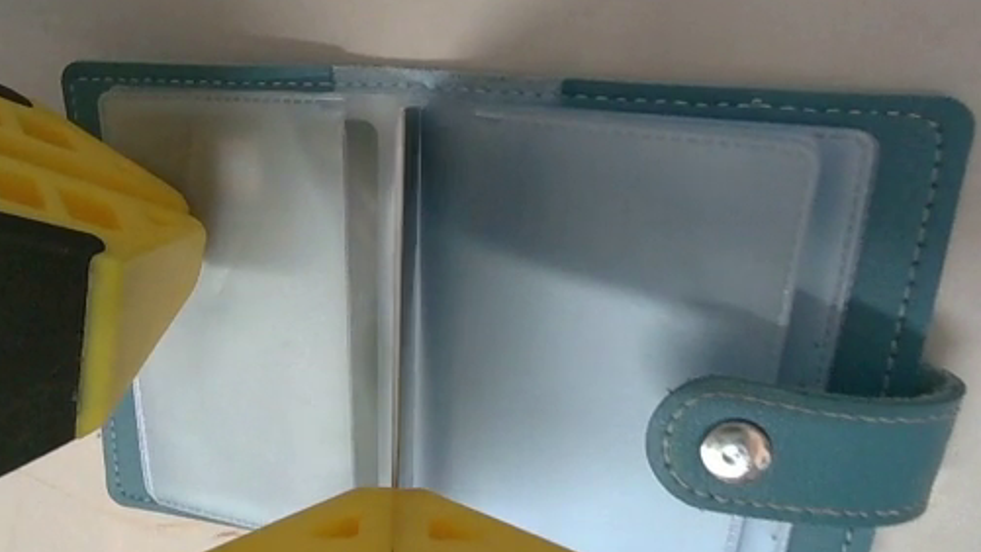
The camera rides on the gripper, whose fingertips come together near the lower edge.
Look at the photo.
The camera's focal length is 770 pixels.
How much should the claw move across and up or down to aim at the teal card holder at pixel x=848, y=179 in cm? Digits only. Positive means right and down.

+7.0, -2.9

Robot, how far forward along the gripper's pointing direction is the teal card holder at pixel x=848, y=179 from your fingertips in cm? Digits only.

4.2

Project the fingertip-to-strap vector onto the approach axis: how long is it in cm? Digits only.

2.1

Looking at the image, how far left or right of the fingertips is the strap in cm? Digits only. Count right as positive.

+6.9

